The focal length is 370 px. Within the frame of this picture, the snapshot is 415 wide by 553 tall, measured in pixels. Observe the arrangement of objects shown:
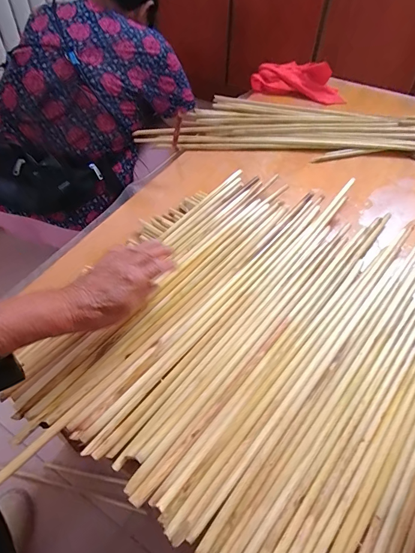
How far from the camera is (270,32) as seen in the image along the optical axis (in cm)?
131.2

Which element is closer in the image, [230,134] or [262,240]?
[262,240]

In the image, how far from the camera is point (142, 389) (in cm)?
40.0

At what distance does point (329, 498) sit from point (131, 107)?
809 millimetres

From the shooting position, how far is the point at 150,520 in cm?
70.4

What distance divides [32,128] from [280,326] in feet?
2.232

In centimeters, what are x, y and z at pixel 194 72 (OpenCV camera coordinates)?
(-5.3, -79.4, 144.1)

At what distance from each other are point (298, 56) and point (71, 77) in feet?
3.043

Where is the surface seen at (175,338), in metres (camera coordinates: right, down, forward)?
(-0.039, 0.075, 0.448)

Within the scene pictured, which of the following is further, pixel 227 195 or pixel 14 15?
pixel 14 15

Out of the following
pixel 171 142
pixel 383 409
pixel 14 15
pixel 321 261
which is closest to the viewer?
pixel 383 409

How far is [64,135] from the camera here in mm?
766

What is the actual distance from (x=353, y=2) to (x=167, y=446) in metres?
1.445

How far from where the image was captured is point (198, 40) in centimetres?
138.1

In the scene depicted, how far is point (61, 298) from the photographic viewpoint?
1.202 feet

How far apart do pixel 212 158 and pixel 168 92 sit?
0.872 feet

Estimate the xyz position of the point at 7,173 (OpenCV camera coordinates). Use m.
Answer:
(-0.441, -0.227, 0.814)

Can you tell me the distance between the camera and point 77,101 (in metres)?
0.754

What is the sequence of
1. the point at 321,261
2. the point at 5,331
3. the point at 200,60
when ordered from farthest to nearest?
the point at 200,60 → the point at 321,261 → the point at 5,331

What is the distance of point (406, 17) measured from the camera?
1231 millimetres

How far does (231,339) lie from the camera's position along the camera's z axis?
0.454 metres

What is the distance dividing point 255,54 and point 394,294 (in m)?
1.207

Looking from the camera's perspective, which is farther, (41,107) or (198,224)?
(41,107)
